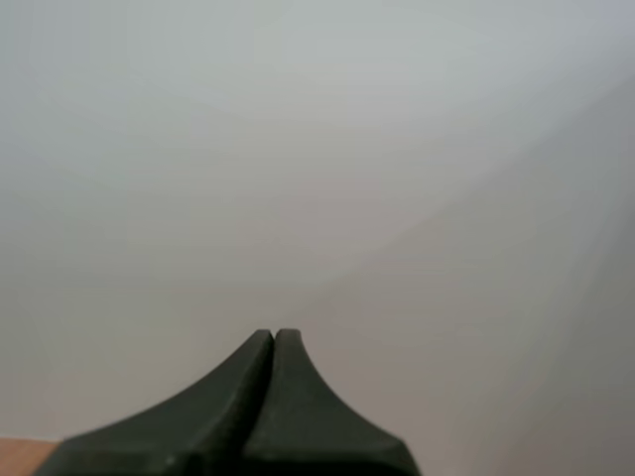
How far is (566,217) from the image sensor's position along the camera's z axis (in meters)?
0.50

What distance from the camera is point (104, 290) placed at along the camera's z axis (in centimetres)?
58.2

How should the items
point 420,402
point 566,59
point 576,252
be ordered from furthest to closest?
point 420,402 → point 576,252 → point 566,59

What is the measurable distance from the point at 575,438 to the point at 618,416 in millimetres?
65

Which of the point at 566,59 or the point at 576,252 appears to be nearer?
the point at 566,59

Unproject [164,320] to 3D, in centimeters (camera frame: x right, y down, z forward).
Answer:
(-23.6, 11.9, 58.0)

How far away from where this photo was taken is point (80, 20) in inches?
20.28

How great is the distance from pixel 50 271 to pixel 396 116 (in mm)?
561

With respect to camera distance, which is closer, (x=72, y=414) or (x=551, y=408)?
(x=551, y=408)

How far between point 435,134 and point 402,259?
0.17 m

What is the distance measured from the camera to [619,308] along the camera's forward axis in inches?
20.24

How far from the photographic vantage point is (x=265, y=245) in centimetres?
54.6

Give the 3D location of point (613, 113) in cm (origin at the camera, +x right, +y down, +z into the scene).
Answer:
(36.8, -16.1, 47.7)

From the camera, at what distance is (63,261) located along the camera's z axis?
0.58m

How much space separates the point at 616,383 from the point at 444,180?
0.37m

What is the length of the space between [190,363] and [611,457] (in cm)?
62.8

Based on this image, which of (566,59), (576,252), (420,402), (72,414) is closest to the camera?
(566,59)

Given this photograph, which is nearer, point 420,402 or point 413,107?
point 413,107

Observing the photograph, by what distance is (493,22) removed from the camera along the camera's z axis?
471mm

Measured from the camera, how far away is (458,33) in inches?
18.71

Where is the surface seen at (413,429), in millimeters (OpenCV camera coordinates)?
(138, 279, 567)

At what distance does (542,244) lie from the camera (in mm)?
510

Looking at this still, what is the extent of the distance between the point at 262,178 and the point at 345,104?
0.15m
